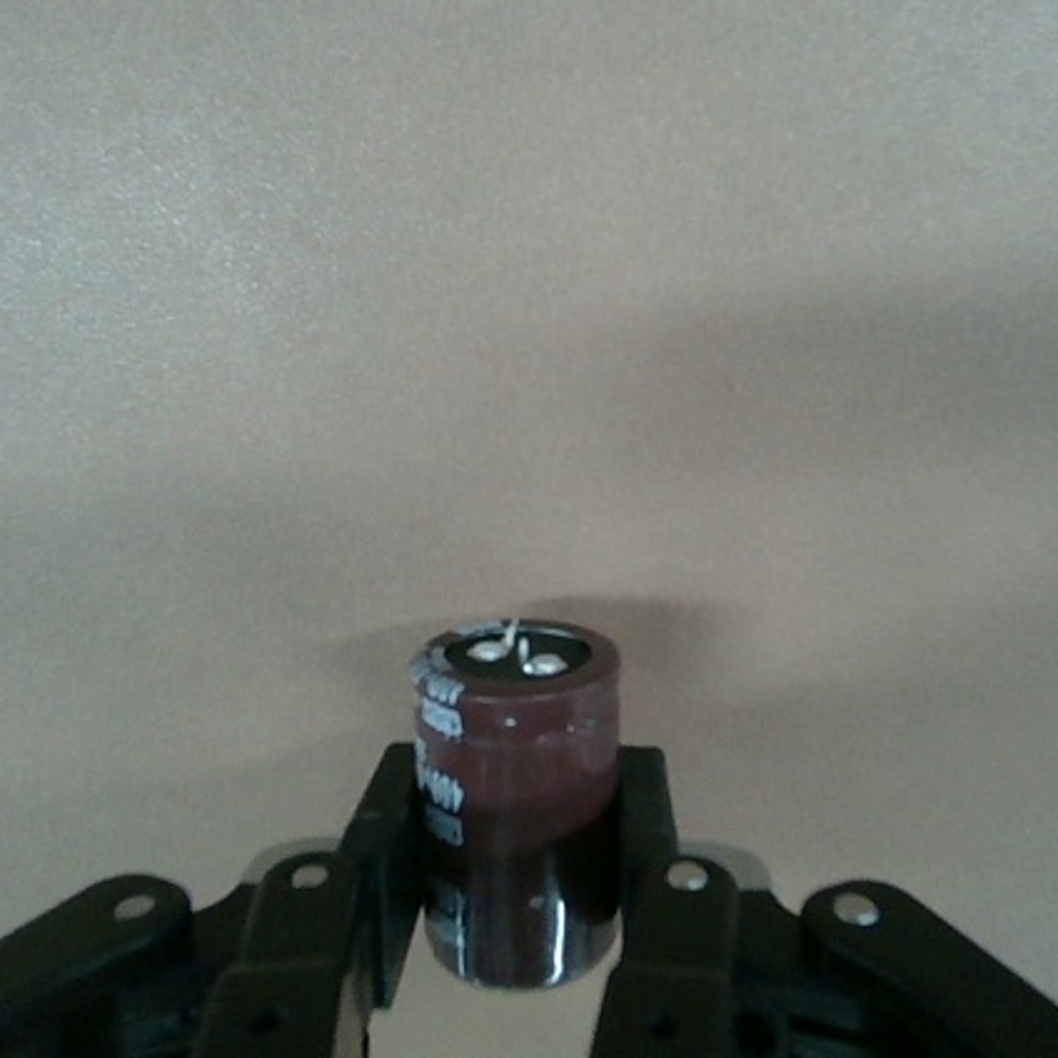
**Question:** How long is it, the electrolytic capacitor (mm)? Tell me briefly.
**Answer:** Lengthwise, the electrolytic capacitor comes in at around 51 millimetres.

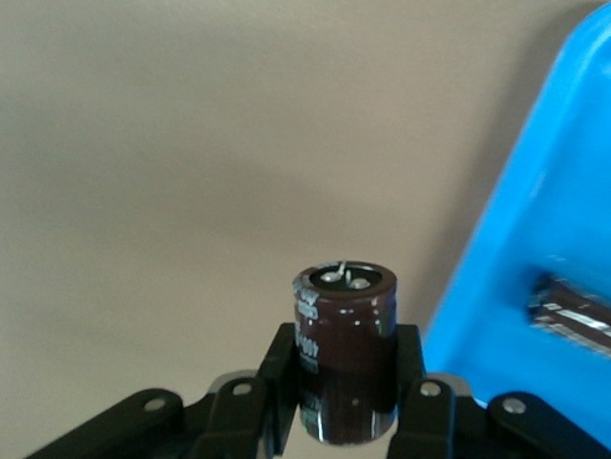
**Question:** How long is it, the dark brown cylindrical electrolytic capacitor (mm)? Tell me briefly.
**Answer:** Lengthwise, the dark brown cylindrical electrolytic capacitor comes in at around 52 millimetres.

